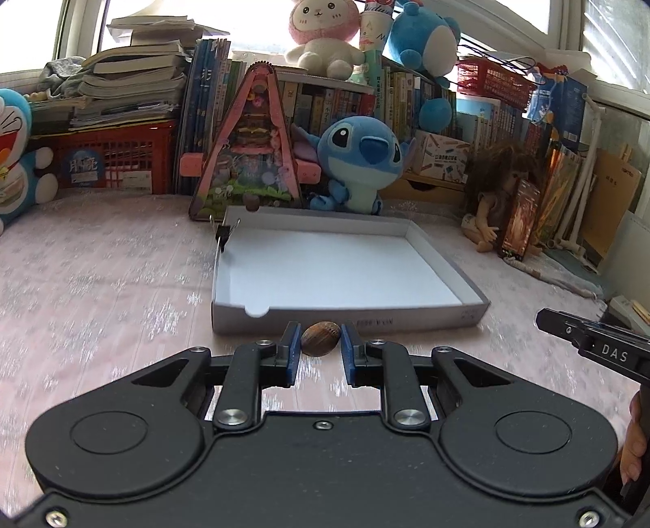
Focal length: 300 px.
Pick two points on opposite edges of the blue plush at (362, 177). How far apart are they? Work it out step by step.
Physical size ~ 16.2 cm
Opposite edges: (350, 117), (370, 214)
Size in the image = sqrt((370 - 350)**2 + (214 - 117)**2) = 99 px
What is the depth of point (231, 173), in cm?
43.1
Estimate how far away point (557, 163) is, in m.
0.600
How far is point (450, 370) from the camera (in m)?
0.079
